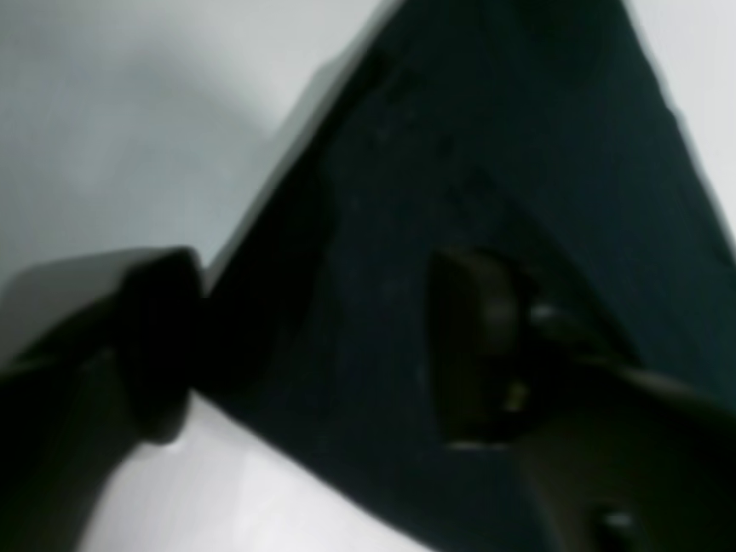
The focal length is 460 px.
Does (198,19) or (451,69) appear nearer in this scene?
(198,19)

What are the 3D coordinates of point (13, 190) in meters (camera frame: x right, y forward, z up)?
(-0.077, 0.093, 0.019)

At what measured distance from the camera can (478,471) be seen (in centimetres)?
18.5

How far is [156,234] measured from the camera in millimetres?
112

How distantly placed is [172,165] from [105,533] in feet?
0.300

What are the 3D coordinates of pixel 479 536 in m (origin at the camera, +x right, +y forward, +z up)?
(0.043, 0.185, -0.102)

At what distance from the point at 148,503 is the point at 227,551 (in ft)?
0.092

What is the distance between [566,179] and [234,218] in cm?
18.4

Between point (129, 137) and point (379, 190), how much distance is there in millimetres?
83

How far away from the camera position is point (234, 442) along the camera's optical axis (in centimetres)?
12.5

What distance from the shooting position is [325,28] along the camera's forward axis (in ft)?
0.489

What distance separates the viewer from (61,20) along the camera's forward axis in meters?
0.100

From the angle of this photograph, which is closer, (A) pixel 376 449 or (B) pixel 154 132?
(B) pixel 154 132

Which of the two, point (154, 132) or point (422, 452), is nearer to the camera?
point (154, 132)

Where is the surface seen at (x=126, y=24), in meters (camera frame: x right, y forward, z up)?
(-0.060, 0.110, 0.063)

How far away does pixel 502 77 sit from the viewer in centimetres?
21.4

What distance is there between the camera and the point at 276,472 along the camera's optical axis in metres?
0.132

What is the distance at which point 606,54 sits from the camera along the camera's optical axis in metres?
0.284

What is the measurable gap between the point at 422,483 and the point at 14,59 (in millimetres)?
173

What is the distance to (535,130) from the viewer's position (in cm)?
23.1
